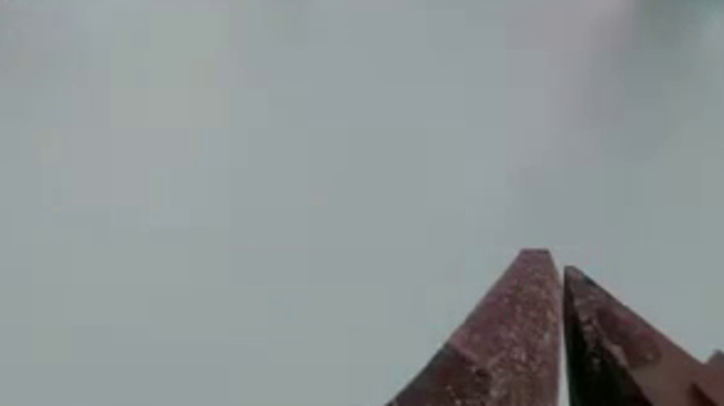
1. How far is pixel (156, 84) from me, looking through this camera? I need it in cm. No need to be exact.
Approximately 38 cm
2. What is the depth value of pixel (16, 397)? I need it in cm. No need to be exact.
Approximately 24 cm
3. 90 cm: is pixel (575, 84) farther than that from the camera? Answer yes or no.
No
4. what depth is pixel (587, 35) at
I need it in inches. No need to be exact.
Approximately 20 in
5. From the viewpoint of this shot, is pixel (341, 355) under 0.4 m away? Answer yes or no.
Yes
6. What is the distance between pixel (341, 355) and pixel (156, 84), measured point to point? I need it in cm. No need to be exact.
Approximately 18 cm
